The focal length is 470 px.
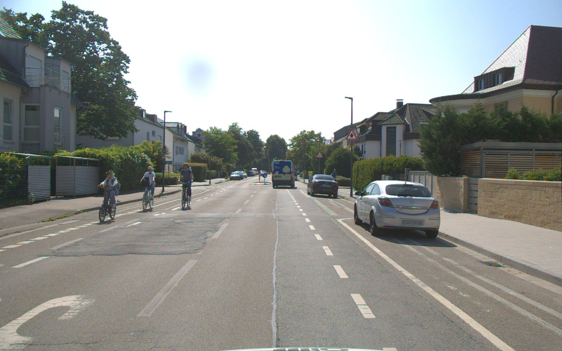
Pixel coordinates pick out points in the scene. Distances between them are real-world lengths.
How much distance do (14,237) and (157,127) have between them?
58.5 metres

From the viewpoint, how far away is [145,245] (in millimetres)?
9600

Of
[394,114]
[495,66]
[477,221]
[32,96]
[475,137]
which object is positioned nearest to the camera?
[477,221]

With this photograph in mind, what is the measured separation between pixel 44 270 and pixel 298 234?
584 cm

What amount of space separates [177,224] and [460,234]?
300 inches

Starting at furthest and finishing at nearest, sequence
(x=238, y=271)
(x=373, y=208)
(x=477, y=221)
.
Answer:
(x=477, y=221), (x=373, y=208), (x=238, y=271)

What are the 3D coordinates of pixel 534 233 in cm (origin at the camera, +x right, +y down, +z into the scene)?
(616, 144, 1172)

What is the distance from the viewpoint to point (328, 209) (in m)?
19.4

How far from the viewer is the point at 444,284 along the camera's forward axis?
667 cm

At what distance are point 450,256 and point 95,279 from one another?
6501 millimetres

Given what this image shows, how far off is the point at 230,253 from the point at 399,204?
4.88 metres

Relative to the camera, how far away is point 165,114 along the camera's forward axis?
35.9 meters

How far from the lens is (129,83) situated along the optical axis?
4528cm

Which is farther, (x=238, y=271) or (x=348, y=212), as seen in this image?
(x=348, y=212)

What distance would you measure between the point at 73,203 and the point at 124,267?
15287mm

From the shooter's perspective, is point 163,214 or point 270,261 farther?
point 163,214

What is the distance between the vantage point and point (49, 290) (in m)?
5.94

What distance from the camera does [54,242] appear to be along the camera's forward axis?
1026 cm

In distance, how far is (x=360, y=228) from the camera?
42.9 ft

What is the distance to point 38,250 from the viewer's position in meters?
9.09

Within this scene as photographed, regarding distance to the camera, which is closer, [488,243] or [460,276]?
[460,276]

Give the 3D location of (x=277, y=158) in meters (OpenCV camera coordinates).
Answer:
(-0.80, -1.26, 45.33)

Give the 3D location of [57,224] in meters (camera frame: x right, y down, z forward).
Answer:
(-6.68, 1.45, 13.85)
